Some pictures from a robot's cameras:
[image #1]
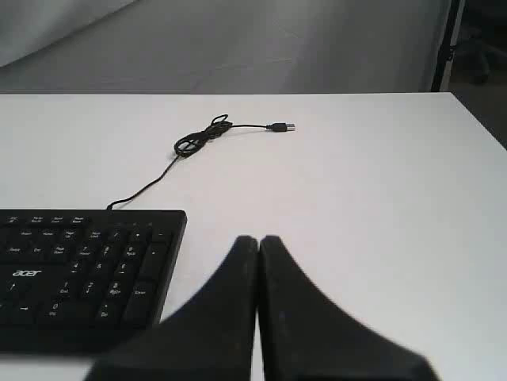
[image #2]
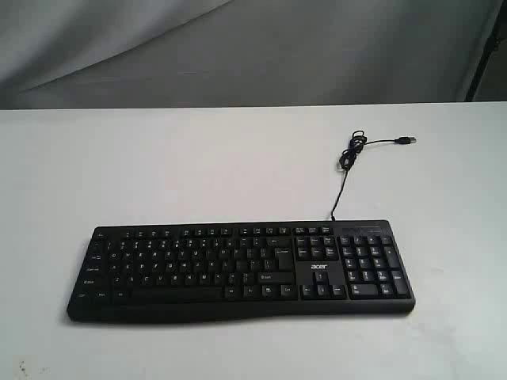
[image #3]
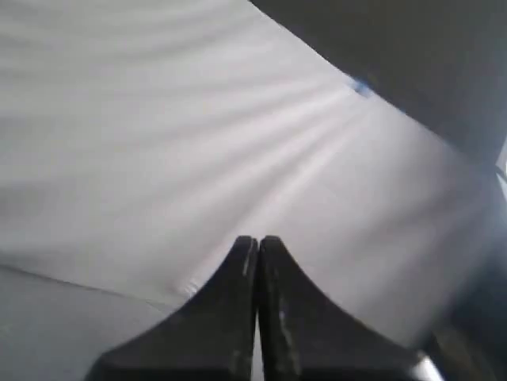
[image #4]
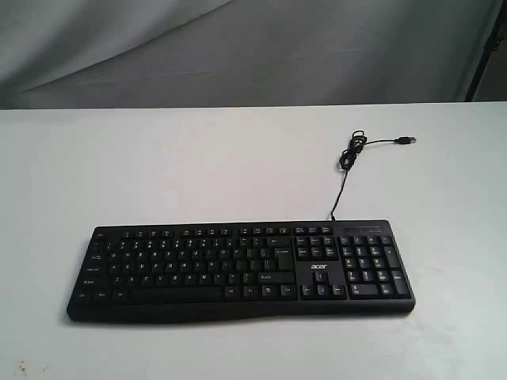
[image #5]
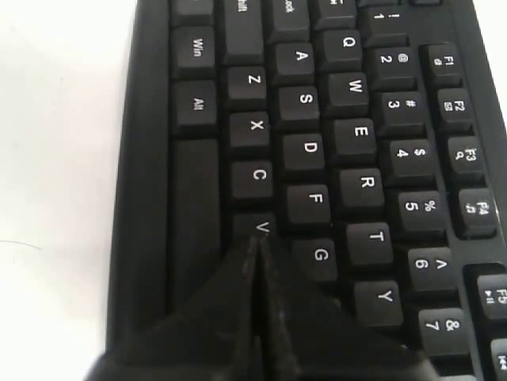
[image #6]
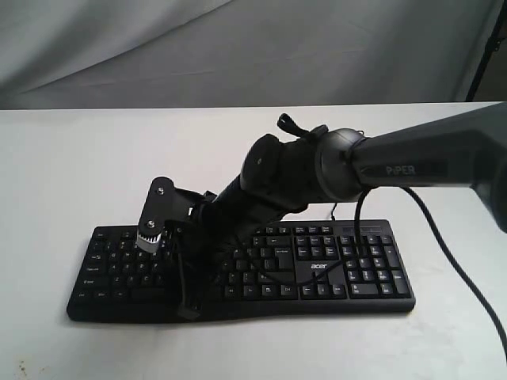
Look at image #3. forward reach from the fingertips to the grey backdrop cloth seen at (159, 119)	425 millimetres
